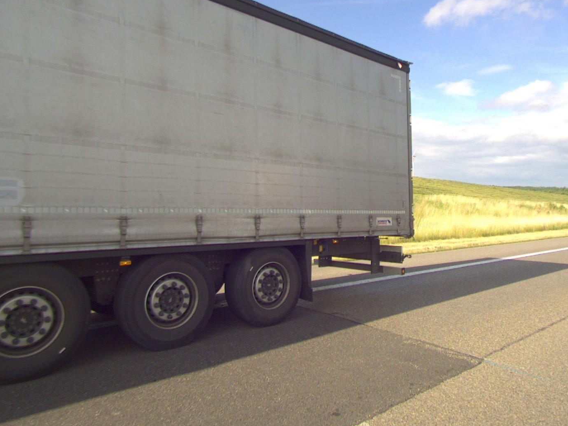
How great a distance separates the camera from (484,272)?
9282 millimetres

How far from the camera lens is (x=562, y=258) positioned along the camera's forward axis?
1175cm

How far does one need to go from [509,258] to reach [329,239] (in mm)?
8322

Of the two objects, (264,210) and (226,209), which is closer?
(226,209)

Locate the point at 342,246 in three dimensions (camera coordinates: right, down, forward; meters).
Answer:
(0.95, 0.51, 6.60)

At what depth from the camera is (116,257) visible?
4329 millimetres

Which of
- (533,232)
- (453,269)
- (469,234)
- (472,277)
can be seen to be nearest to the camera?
(472,277)

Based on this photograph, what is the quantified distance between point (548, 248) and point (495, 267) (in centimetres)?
652

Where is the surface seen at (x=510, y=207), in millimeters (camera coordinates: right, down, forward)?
(29718, -674, 51962)

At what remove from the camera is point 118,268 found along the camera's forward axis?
14.9ft

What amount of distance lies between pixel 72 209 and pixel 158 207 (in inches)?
31.2

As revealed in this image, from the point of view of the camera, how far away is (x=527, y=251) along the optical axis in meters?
14.1

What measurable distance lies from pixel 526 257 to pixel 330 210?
31.8 feet

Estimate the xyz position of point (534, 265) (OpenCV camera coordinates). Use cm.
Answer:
(659, 133, 1040)

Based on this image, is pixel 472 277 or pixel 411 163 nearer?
pixel 411 163

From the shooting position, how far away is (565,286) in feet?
24.5

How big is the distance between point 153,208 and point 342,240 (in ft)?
9.15

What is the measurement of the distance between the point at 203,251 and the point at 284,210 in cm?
112

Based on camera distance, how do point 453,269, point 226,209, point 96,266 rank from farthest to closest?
1. point 453,269
2. point 226,209
3. point 96,266

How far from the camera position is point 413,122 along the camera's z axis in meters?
7.05

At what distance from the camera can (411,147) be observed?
23.1ft

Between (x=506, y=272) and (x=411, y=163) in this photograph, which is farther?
(x=506, y=272)

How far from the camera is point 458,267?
33.1ft
